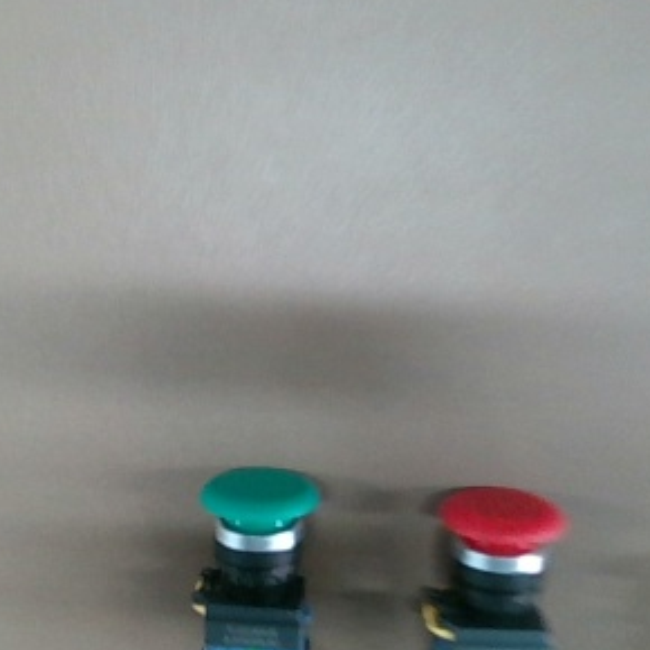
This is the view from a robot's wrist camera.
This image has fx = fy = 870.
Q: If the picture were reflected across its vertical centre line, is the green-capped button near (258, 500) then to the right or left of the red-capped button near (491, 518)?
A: right
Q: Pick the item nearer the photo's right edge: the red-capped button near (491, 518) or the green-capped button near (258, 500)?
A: the red-capped button
